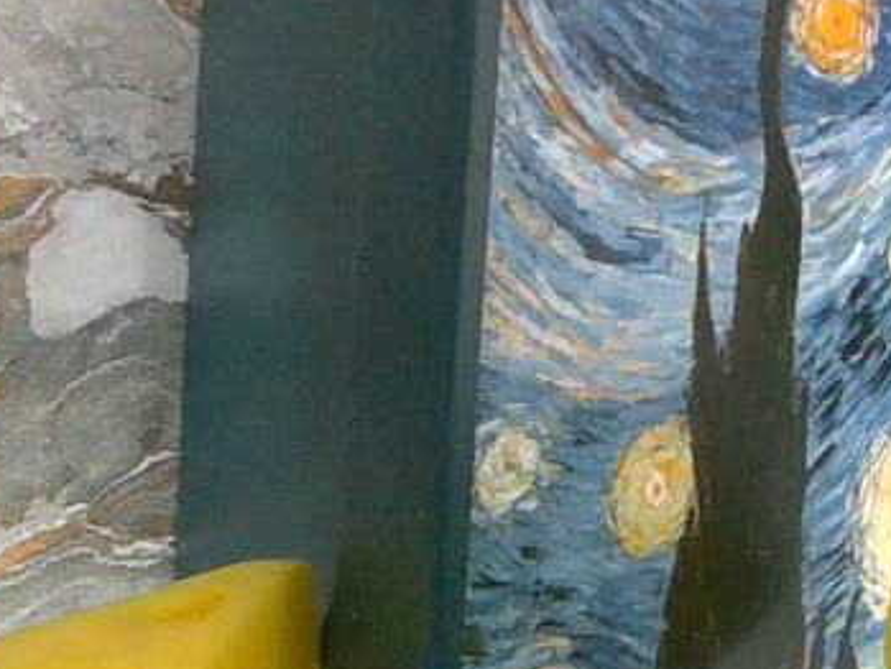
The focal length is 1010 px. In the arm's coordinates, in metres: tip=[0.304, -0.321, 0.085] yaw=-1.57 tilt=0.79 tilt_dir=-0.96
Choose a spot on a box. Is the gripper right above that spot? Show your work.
Box: pixel (785, 187)
Going straight down, the gripper lands at: (603, 616)
Offset right in the picture ≈ 0.015 m
Offset up in the picture ≈ 0.039 m
Picture right, in the arm's axes = (cos(yaw), sin(yaw)) = (cos(-1.57), sin(-1.57)) = (0.001, -1.000)
Picture up, in the arm's axes = (-sin(yaw), cos(yaw)) = (1.000, 0.001)
Move = offset right × picture right + offset up × picture up = 0.015 × (0.001, -1.000) + 0.039 × (1.000, 0.001) = (0.039, -0.015) m
Goal = tip + move = (0.304, -0.321) + (0.039, -0.015) = (0.343, -0.336) m
Length of the move = √(0.039² + (-0.015)²) = 0.042 m
Lined up (within 0.02 m)? 0.042 ≥ 0.02, so no
